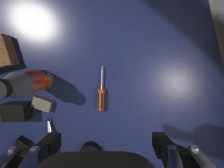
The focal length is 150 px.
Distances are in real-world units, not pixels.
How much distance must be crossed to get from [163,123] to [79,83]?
22.9 centimetres

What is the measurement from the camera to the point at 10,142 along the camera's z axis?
0.39 metres

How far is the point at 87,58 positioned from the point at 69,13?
10.7cm

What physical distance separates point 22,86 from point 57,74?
0.358 feet

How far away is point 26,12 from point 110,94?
26.7 cm

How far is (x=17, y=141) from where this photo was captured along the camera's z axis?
37.0 centimetres

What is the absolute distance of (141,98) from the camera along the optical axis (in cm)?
35.9

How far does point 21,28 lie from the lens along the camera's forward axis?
35.0cm

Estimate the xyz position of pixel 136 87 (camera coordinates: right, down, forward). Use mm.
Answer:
(60, 9, 356)

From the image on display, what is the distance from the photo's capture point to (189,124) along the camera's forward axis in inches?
14.29

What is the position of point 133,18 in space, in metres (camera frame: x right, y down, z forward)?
(0.050, -0.146, 0.334)

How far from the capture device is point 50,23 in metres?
0.34

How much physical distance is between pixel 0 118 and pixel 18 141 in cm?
7.7

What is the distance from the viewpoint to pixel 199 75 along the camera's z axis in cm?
34.4

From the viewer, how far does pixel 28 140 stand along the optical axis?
0.39m

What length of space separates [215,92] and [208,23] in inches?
6.30

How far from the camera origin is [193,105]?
1.166ft

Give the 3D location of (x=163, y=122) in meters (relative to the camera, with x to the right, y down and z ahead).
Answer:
(0.130, 0.096, 0.365)
